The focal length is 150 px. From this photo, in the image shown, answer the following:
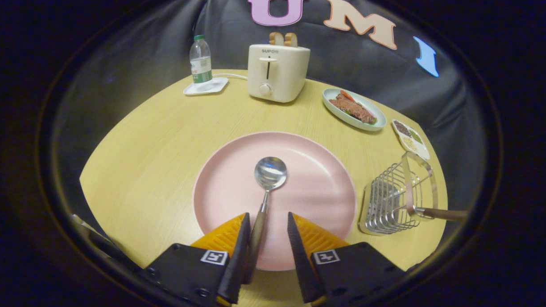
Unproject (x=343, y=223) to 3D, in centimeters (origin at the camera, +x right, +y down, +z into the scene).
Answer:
(8.8, 9.9, 14.6)

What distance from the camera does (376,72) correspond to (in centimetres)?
41.3

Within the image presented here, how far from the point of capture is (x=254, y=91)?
0.331 m

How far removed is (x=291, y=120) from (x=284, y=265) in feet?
0.970

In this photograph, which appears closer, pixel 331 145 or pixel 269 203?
pixel 269 203

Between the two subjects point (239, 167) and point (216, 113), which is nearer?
point (239, 167)

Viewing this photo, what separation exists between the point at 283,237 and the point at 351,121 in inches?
11.78

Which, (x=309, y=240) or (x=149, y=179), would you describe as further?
(x=149, y=179)

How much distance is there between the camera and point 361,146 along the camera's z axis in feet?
0.892

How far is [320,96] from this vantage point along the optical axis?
40.5 cm

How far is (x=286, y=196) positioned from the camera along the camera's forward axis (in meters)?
0.186

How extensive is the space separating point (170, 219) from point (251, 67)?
373 millimetres

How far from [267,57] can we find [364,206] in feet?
1.198

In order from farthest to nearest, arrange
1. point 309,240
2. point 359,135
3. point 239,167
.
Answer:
1. point 359,135
2. point 239,167
3. point 309,240

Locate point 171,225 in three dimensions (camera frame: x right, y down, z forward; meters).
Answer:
(-0.142, 0.113, 0.141)

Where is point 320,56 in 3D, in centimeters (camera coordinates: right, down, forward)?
(20.5, -48.8, 47.6)

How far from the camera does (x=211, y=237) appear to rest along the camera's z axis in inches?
3.48

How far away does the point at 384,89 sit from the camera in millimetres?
454

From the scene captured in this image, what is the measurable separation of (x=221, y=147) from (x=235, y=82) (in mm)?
366

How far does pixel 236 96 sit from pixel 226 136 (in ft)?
0.571

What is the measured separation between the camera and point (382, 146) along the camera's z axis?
0.279m

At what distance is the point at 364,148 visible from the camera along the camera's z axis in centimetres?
26.9

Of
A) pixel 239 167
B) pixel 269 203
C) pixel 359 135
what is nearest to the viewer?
pixel 269 203
